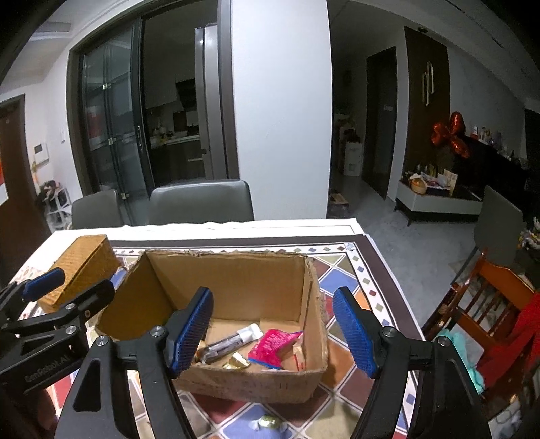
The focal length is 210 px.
As the crow flies, the spot at pixel column 380, row 333 to the pink packet seen at column 272, row 344 is 20.1 centimeters.
Seen from the camera, the pink packet seen at column 272, row 344 lies at a depth of 24.0 centimeters.
From the lens, the spot at pixel column 253, row 92 is about 99.6 centimeters away.
